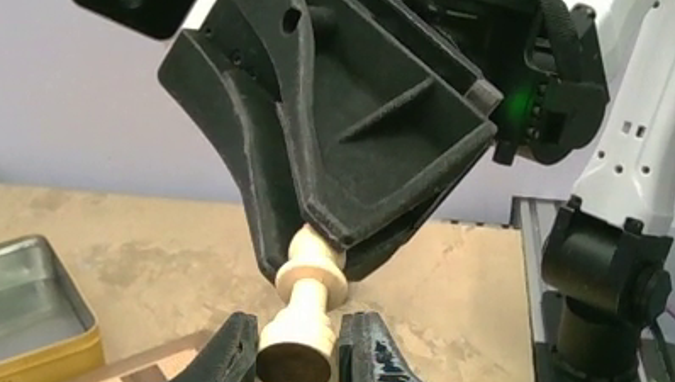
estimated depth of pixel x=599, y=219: 0.52 m.
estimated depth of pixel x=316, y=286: 0.15 m.
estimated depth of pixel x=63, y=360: 0.55 m.
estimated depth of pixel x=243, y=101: 0.22 m.
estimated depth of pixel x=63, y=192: 0.89 m.
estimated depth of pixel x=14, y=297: 0.67 m.
